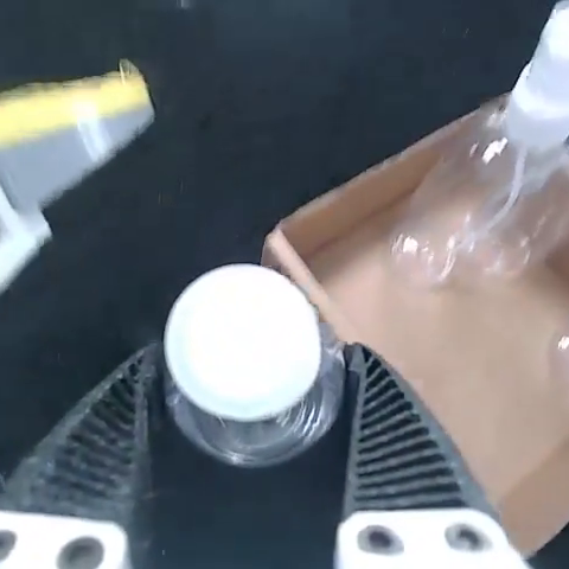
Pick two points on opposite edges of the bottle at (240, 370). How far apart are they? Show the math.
Real size: about 3.7 cm
Endpoints: (173, 418), (317, 318)
Size in pixels = sqrt((317 - 173)^2 + (418 - 318)^2) = 175 px
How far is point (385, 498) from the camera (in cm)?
8.8
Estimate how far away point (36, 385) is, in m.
0.243
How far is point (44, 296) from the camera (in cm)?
25.8
